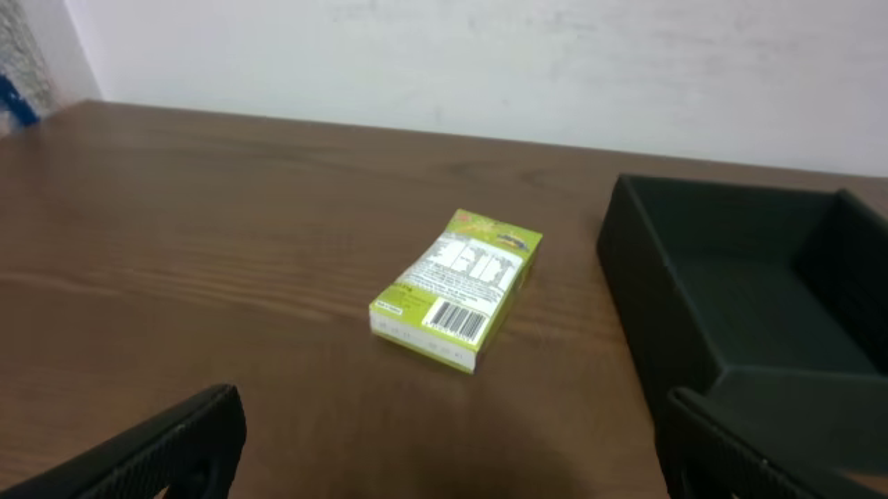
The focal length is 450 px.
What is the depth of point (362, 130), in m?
0.59
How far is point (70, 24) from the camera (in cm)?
58.9
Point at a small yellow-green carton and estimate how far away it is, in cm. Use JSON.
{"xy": [439, 311], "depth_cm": 29.3}
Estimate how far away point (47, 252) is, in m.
0.36
